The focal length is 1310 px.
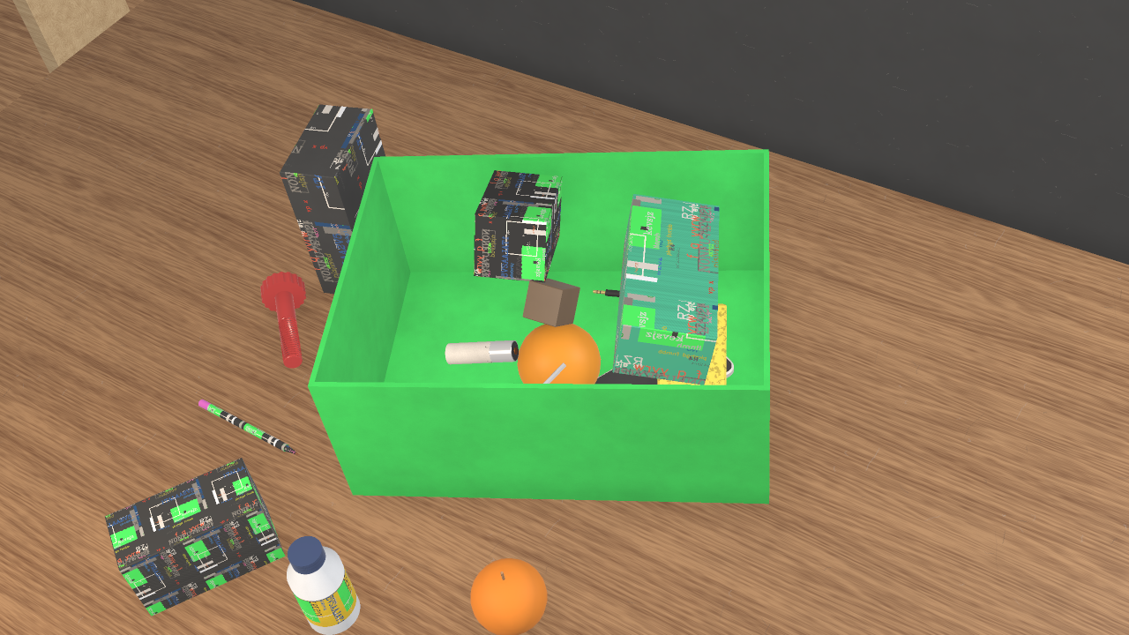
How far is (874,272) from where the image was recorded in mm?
1390

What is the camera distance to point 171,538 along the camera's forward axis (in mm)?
1163

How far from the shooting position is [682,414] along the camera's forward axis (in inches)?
44.32

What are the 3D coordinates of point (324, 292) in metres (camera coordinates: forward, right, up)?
(1.461, -0.268, 0.028)

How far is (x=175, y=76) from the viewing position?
176.6 cm

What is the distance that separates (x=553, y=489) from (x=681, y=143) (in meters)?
0.516

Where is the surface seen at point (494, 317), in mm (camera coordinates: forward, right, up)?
(1405, -75, 0)

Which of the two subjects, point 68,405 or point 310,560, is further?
point 68,405

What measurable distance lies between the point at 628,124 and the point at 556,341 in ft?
1.423

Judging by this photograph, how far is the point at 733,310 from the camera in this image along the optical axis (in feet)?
4.505

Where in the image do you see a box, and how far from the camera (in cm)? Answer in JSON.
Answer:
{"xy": [193, 537], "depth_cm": 116.2}

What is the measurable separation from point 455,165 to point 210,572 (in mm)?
463

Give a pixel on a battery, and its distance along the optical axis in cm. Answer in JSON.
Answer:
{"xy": [482, 352], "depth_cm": 127.6}

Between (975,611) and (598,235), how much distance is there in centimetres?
53.6

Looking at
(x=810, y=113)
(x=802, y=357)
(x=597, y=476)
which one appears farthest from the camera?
(x=810, y=113)

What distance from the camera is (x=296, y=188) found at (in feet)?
4.393

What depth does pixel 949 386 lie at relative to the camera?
1.280 metres

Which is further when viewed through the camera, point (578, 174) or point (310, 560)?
point (578, 174)

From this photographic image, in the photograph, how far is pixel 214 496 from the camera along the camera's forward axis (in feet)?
3.900
